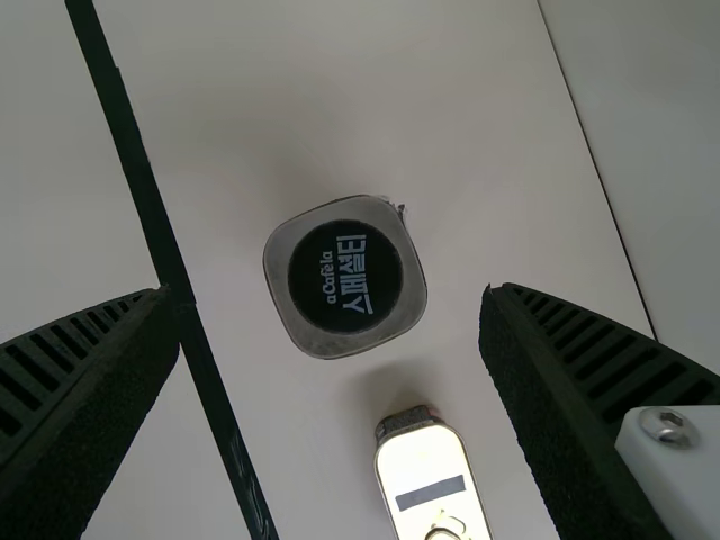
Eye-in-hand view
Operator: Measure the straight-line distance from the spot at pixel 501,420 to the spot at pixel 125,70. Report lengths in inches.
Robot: 14
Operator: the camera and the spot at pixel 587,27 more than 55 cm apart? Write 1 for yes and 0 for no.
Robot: 0
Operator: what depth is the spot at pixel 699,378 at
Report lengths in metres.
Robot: 0.07
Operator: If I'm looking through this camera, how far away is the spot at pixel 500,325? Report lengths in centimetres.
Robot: 10
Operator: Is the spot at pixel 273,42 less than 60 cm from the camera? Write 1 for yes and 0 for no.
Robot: 1
